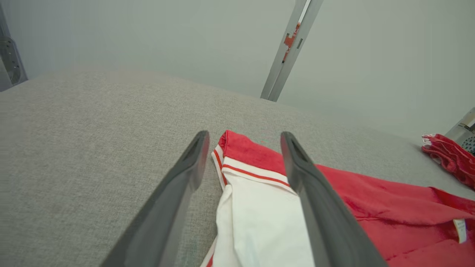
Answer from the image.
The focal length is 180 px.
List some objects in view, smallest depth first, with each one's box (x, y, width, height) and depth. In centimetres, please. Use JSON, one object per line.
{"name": "red and white shirt", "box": [201, 131, 274, 136], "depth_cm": 17.2}
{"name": "red cloth", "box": [219, 131, 256, 136], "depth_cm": 22.7}

